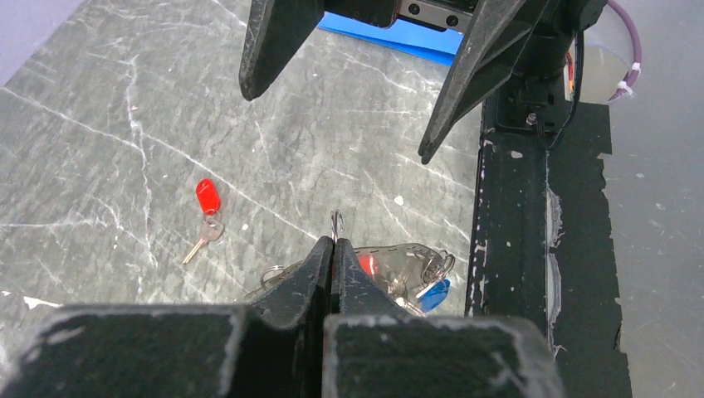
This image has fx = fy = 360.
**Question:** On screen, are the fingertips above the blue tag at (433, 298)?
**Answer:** Yes.

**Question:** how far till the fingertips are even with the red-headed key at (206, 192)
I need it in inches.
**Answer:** The red-headed key at (206, 192): 6.8 inches.

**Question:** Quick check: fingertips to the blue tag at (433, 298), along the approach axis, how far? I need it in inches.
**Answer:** It's 1.9 inches.

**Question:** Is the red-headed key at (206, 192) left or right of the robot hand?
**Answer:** I'm going with left.

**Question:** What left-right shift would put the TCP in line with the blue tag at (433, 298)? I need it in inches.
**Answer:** Should be 3.0 inches right.

